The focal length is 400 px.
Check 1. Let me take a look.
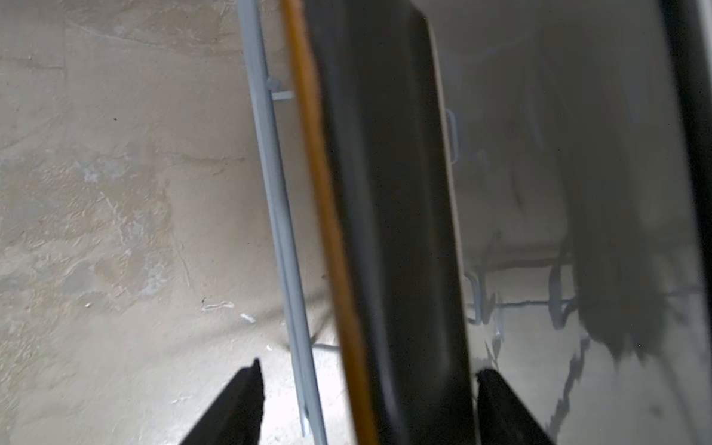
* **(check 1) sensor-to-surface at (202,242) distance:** 235 millimeters
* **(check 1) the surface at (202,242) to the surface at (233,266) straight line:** 23 millimeters
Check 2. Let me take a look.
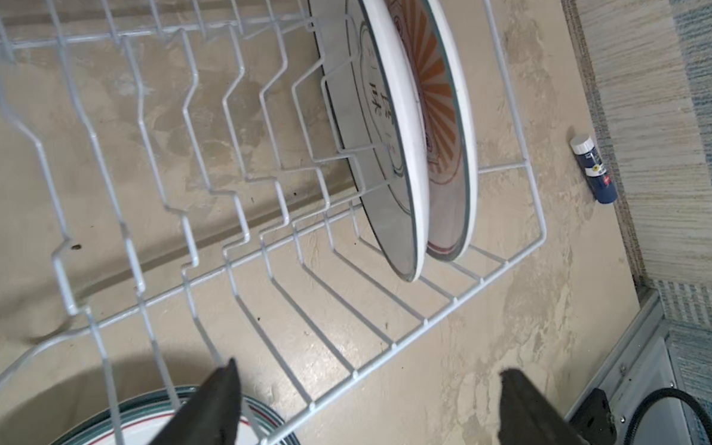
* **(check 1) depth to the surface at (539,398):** 151 millimeters
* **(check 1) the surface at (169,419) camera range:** 242 millimeters
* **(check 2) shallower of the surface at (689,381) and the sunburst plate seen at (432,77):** the sunburst plate seen at (432,77)
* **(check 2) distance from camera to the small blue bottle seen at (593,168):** 514 millimeters
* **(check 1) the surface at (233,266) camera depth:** 245 millimeters
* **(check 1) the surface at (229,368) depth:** 252 millimeters
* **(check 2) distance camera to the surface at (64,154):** 241 millimeters
